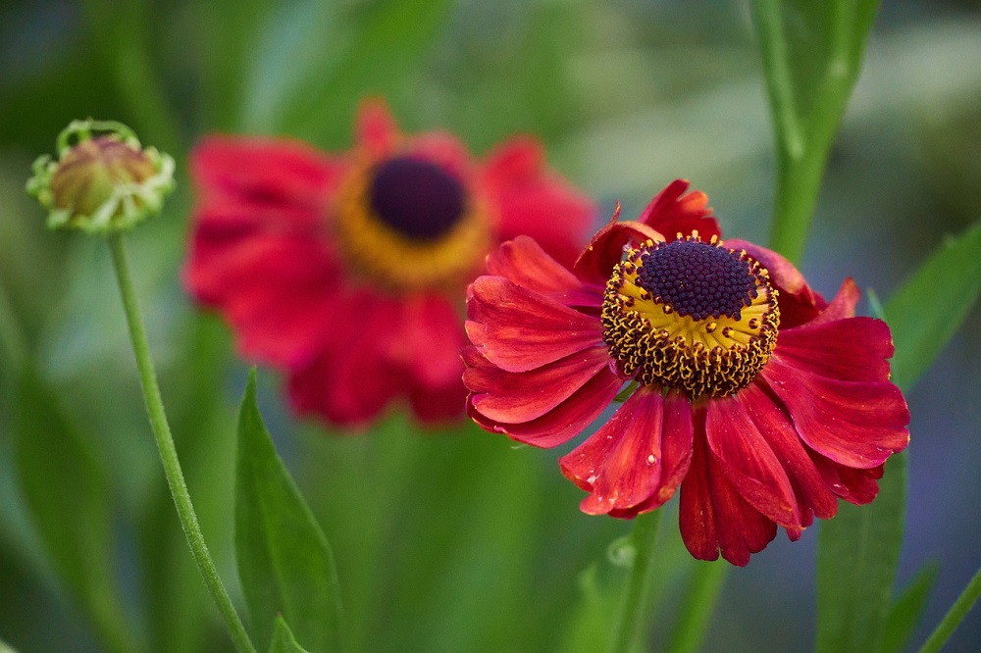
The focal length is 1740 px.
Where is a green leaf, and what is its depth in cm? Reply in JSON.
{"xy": [280, 542], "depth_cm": 20.2}
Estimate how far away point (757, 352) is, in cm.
19.3
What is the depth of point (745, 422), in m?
0.19
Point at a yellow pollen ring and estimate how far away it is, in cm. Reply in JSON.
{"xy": [687, 336], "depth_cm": 19.4}
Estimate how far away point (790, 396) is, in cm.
19.3
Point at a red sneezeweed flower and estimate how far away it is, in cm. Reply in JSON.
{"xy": [692, 373], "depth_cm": 19.2}
